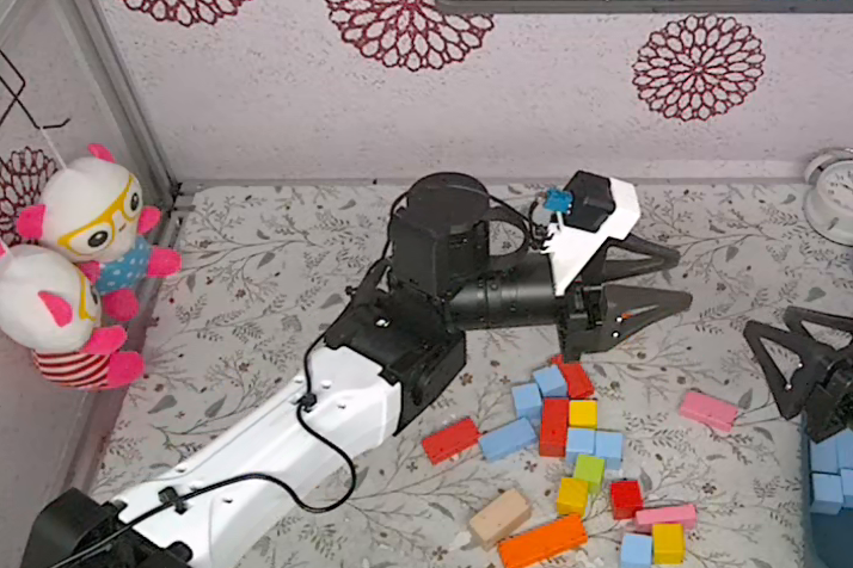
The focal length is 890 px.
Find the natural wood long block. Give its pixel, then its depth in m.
(501, 518), 0.906 m
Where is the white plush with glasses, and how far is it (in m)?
(93, 209), 0.954 m
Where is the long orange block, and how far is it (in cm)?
(535, 547), 90.7 cm
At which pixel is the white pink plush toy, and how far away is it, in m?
(41, 300), 0.842 m
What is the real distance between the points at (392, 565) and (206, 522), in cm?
46.9
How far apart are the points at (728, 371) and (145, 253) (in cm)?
70.7
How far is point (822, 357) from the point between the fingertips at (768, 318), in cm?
9.2
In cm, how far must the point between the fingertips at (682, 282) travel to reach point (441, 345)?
20.1
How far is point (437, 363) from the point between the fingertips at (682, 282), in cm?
20.7
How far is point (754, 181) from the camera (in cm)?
126.5
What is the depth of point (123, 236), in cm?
98.9
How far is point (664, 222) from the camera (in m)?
1.197
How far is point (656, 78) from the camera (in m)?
1.166
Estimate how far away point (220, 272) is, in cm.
114.6
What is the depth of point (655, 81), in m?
1.167
